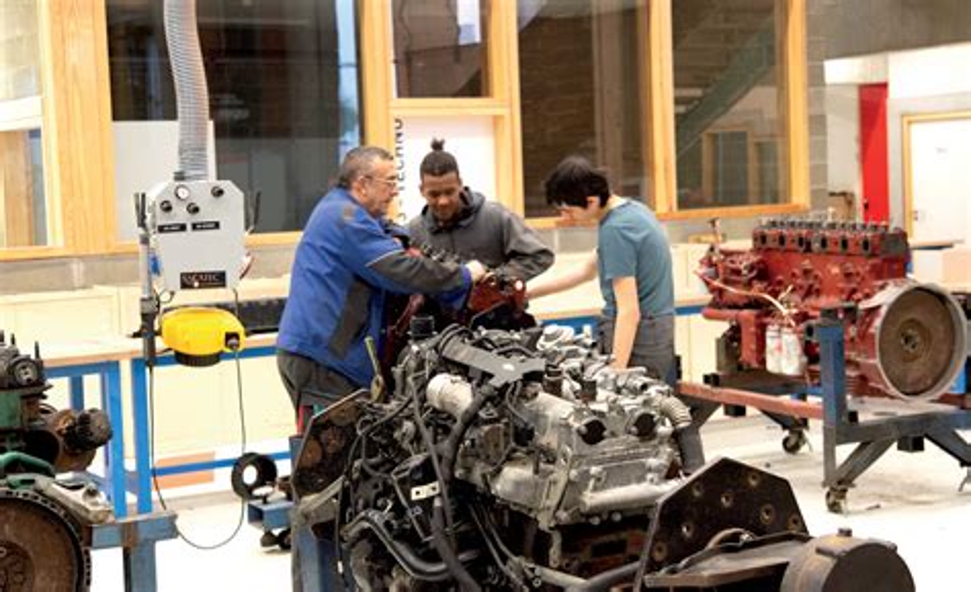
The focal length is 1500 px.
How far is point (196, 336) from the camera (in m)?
4.203
